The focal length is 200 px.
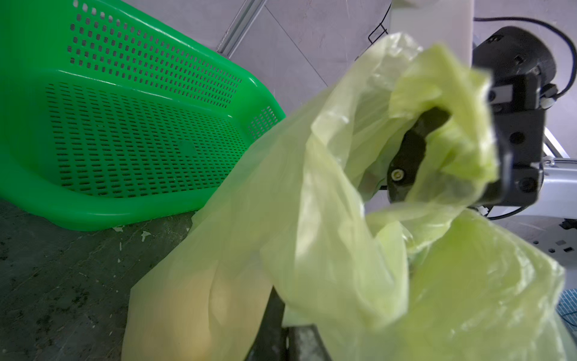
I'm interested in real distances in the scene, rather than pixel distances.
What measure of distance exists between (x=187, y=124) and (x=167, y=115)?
3.2 centimetres

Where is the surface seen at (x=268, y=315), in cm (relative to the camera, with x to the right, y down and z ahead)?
(-0.6, 4.3, 6.5)

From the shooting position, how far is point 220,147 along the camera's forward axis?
1.268 feet

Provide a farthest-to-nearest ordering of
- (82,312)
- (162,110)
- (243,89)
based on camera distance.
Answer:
(243,89) → (162,110) → (82,312)

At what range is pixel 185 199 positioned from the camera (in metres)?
0.18

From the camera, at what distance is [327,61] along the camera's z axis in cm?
61.3

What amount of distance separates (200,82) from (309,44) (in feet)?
1.29

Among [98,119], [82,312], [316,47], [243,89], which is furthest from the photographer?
[316,47]

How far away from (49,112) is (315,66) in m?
0.59

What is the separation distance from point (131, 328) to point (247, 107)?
39.9 centimetres

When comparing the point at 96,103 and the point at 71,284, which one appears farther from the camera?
the point at 96,103

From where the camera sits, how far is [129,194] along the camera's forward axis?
8.92 inches

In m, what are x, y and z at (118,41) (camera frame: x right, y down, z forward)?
(-0.223, -0.162, 0.265)

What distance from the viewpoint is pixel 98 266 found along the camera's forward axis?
18.1cm

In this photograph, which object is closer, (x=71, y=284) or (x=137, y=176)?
(x=71, y=284)

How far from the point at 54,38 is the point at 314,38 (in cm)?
56.5

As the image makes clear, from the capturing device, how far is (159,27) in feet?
0.94

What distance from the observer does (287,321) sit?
0.209ft

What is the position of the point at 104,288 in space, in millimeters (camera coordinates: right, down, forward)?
(-161, 95, 176)

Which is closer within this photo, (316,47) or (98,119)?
(98,119)

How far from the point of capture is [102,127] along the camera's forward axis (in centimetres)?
24.9

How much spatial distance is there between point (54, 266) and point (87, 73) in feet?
0.77

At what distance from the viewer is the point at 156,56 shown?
1.001 ft
